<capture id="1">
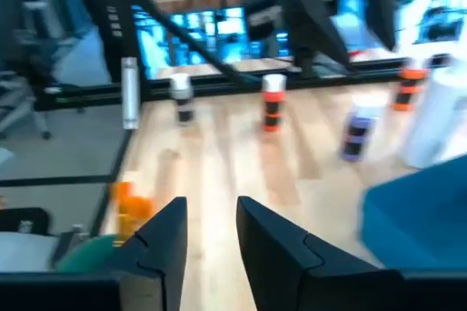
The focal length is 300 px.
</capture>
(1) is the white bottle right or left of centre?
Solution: right
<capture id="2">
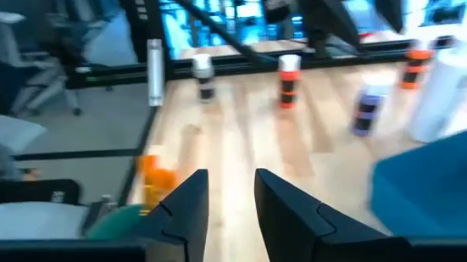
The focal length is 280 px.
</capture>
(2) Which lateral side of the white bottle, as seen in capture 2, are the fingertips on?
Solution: left
